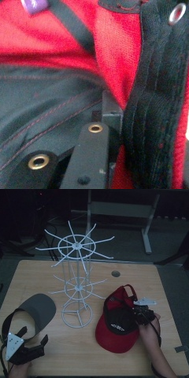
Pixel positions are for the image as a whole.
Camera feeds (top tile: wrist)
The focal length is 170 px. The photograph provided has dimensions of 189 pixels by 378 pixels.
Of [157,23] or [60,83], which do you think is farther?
[60,83]

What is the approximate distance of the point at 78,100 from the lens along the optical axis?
0.113 m

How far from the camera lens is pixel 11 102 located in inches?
4.07

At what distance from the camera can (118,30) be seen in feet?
0.266

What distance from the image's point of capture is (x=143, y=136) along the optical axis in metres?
0.063

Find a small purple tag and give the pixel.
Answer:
(34,5)

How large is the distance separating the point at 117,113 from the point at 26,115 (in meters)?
0.052

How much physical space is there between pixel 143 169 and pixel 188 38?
0.156 feet

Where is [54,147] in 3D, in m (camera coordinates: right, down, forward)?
(-0.022, 0.029, 0.095)

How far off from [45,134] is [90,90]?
0.042m

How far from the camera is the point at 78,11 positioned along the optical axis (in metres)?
0.100

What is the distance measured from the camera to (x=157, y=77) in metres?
0.059

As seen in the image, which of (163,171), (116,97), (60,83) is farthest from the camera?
(60,83)

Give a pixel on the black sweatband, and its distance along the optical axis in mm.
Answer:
(150, 102), 61 mm

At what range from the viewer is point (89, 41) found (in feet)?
0.342

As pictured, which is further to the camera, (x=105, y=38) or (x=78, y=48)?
(x=78, y=48)

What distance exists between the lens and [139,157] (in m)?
0.066

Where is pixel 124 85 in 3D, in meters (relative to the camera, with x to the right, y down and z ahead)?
(0.015, -0.005, 0.087)

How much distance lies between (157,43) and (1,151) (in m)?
0.091
